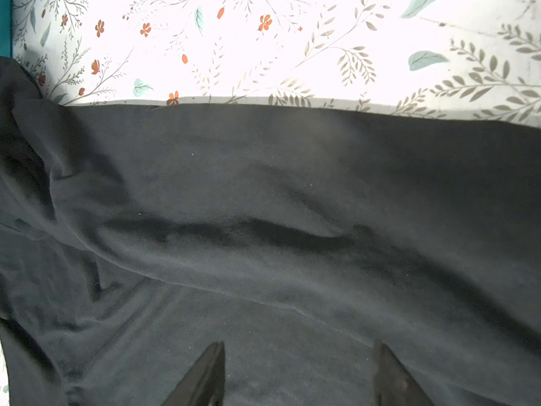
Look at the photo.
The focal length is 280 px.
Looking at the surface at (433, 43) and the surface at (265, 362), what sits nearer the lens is the surface at (433, 43).
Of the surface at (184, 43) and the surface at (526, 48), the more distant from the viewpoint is the surface at (184, 43).
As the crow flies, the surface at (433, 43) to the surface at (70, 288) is 399 mm.
